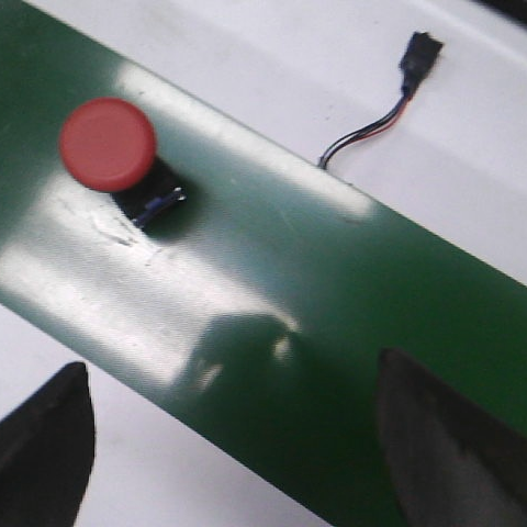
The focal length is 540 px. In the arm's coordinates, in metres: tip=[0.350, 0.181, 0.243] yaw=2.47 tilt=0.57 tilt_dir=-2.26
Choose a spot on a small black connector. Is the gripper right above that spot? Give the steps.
Small black connector: pixel (418, 60)
Spot straight below the gripper: (237, 381)
Error right in the picture ≈ 0.120 m
Error up in the picture ≈ 0.195 m
Picture right, in the arm's axes = (cos(yaw), sin(yaw)) = (cos(2.47), sin(2.47)) = (-0.783, 0.622)
Picture up, in the arm's axes = (-sin(yaw), cos(yaw)) = (-0.622, -0.783)
Move = error right × picture right + error up × picture up = 0.120 × (-0.783, 0.622) + 0.195 × (-0.622, -0.783) = (-0.215, -0.078) m
Goal = tip + move = (0.350, 0.181) + (-0.215, -0.078) = (0.135, 0.103) m
Distance to move = √((-0.215)² + (-0.078)²) = 0.229 m
Lined up (within 0.02 m)? 0.229 ≥ 0.02, so no
